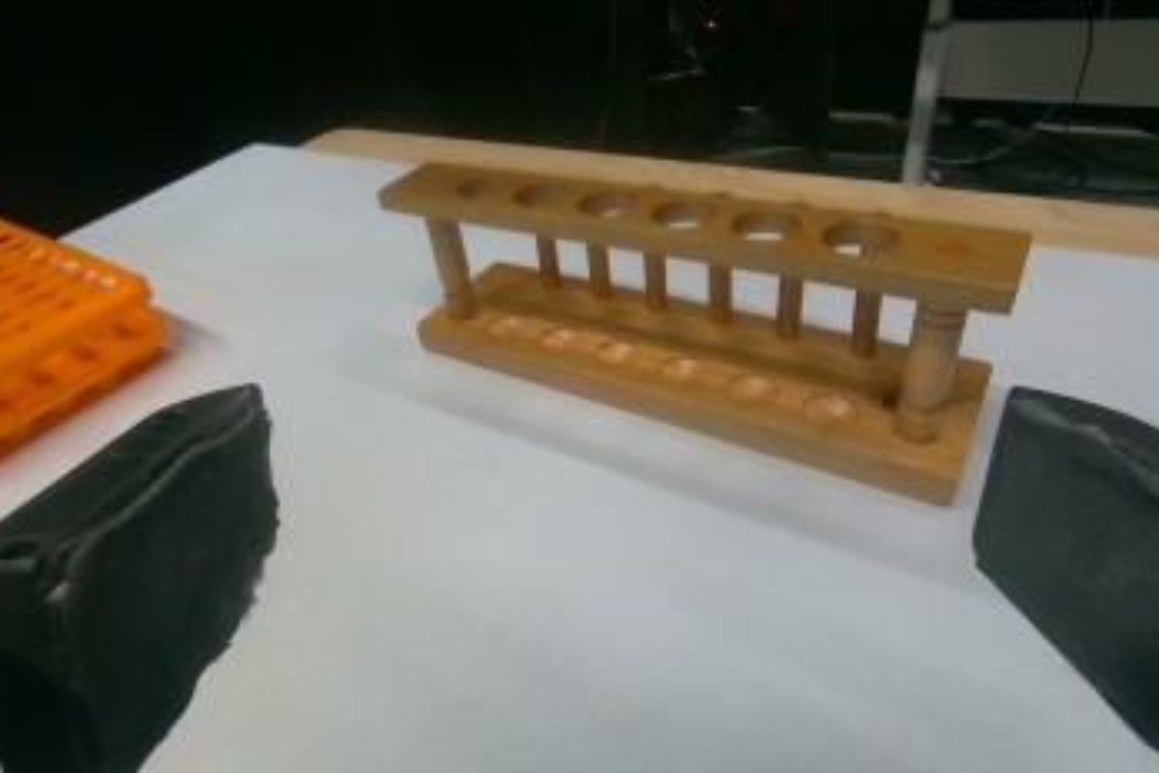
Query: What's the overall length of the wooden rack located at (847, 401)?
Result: 253 mm.
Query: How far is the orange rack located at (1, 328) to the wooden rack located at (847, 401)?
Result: 384 mm.
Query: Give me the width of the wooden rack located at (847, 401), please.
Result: 88 mm.
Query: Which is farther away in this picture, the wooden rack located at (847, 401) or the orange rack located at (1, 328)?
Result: The orange rack.
